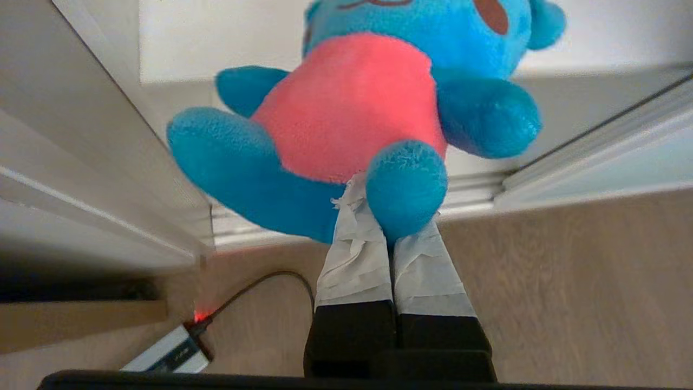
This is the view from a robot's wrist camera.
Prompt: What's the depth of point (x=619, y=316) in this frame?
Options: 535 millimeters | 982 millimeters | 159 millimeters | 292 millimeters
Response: 982 millimeters

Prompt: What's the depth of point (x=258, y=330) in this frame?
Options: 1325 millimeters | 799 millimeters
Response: 799 millimeters

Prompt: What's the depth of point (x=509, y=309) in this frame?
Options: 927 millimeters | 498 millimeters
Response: 927 millimeters

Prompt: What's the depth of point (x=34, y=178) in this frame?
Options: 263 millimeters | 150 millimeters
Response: 263 millimeters

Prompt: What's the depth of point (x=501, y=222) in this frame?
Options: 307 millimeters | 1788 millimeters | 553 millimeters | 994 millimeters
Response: 994 millimeters

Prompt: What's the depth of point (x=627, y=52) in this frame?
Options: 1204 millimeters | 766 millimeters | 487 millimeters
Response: 487 millimeters

